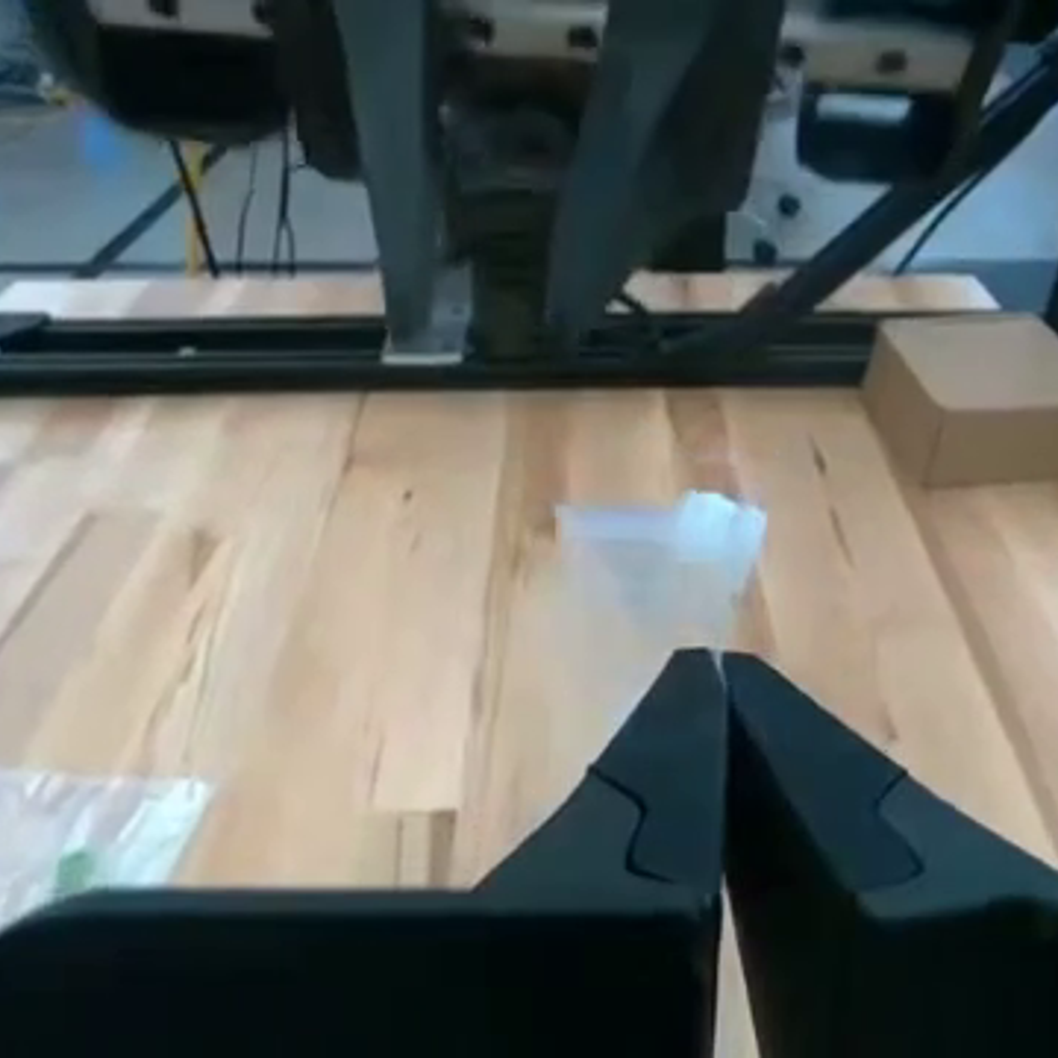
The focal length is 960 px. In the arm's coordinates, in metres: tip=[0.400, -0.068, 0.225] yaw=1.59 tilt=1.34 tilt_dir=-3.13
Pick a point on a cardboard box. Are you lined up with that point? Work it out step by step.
Cardboard box: at (994, 409)
Where the gripper would land if lowered straight down: below the image
Offset right in the image ≈ 0.183 m
Offset up in the image ≈ 0.380 m
Image right, in the arm's axes = (cos(yaw), sin(yaw)) = (cos(1.59), sin(1.59)) = (-0.019, 1.000)
Image up, in the arm's axes = (-sin(yaw), cos(yaw)) = (-1.000, -0.019)
Move = offset right × image right + offset up × image up = 0.183 × (-0.019, 1.000) + 0.380 × (-1.000, -0.019) = (-0.383, 0.176) m
Target = tip + move = (0.400, -0.068) + (-0.383, 0.176) = (0.017, 0.108) m
Length of the move = √((-0.383)² + 0.176²) = 0.422 m
Lined up (within 0.02 m)? 0.422 ≥ 0.02, so no
